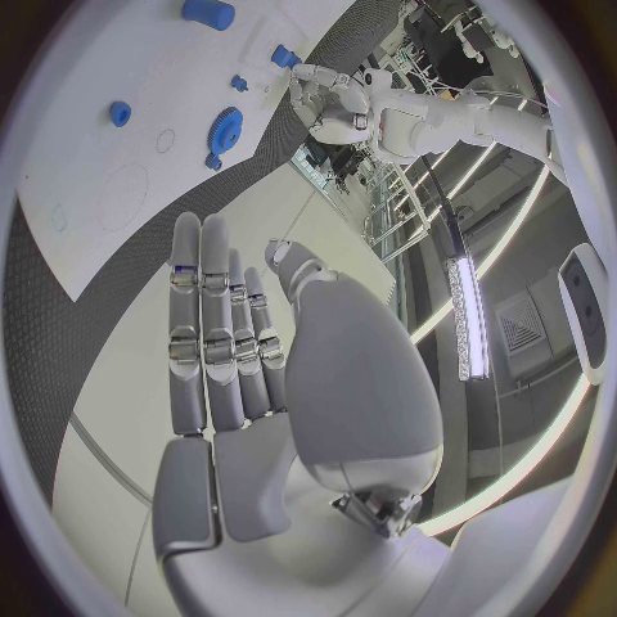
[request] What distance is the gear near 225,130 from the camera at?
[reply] About 177mm.
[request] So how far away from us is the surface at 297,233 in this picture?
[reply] The camera is 1249mm from the surface at 297,233.
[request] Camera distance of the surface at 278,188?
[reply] It's roughly 1197mm from the lens.
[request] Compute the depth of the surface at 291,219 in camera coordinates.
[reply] Maybe 1250mm.
